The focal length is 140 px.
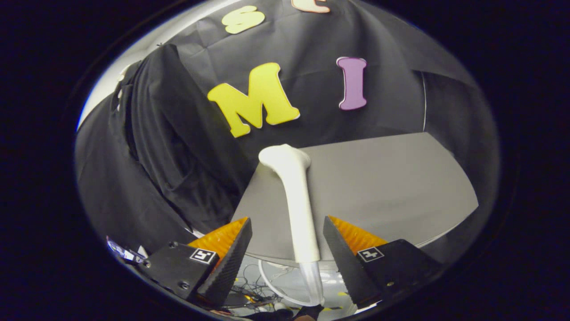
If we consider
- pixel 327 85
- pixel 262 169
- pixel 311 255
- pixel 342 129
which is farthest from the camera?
pixel 342 129

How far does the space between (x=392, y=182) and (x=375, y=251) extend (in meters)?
0.183

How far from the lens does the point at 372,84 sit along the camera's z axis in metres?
0.467

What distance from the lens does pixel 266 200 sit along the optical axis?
268mm

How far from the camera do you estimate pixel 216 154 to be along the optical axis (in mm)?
261

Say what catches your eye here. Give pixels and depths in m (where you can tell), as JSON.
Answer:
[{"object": "white garment steamer", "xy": [296, 196], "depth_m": 0.200}, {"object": "dark garment", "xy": [164, 147]}, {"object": "grey table", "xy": [392, 187], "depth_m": 0.189}]

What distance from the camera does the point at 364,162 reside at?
26.5 cm

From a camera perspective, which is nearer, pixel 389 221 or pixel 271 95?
pixel 389 221

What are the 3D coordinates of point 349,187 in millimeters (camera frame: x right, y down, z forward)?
(104, 49, 229)

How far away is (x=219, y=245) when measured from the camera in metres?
0.081

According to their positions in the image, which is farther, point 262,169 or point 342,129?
point 342,129

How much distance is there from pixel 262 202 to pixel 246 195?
55 millimetres

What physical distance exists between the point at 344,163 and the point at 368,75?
531 mm

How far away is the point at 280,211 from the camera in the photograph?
237mm

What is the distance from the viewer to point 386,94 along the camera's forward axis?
47.4cm

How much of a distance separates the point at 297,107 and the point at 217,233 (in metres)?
0.643

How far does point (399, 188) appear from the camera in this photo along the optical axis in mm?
179

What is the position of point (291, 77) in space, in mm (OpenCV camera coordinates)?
(8, -422, 513)
